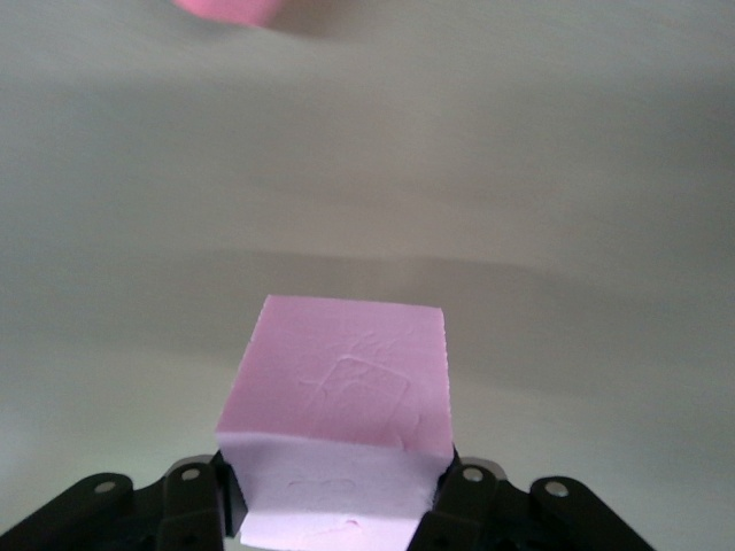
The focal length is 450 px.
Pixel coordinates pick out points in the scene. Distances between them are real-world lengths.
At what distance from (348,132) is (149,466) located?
0.919 ft

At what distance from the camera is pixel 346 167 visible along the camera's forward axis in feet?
0.672

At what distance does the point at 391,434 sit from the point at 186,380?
0.668ft

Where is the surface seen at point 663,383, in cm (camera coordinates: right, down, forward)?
(15.8, 5.6, 23.8)

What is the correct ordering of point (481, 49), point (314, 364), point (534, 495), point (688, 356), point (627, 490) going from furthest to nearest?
point (627, 490), point (688, 356), point (481, 49), point (314, 364), point (534, 495)

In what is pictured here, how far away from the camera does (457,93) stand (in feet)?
0.605

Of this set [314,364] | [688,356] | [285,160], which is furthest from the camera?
[688,356]

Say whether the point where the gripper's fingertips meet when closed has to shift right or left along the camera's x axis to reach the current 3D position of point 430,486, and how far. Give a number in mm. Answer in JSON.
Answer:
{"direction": "right", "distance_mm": 26}

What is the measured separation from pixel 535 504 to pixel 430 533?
32 millimetres

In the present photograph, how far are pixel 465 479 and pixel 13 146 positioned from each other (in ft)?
0.838

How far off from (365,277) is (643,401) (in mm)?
169

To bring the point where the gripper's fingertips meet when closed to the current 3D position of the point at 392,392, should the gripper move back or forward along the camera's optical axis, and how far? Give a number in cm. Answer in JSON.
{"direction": "back", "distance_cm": 3.9}

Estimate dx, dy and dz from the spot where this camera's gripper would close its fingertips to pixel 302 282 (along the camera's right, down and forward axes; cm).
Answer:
(-2.6, -6.1, 7.1)

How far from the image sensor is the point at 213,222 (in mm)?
225

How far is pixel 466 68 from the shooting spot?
0.589 feet

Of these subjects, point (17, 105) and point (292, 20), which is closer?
point (292, 20)

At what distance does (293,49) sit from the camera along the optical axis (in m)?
0.184

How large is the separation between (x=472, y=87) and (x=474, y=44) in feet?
0.053

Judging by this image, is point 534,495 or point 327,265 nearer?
point 534,495

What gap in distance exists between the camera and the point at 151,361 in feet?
0.897

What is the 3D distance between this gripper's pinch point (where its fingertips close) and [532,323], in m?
0.121

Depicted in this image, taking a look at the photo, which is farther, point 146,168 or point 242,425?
point 146,168

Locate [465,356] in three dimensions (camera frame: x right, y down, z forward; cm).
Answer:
(5.2, 4.2, 24.4)

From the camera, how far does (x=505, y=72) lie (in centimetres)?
17.8

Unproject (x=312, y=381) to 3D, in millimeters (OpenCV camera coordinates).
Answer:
(-17, 29, 126)

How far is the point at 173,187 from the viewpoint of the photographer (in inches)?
8.63

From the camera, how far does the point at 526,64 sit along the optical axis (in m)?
0.176
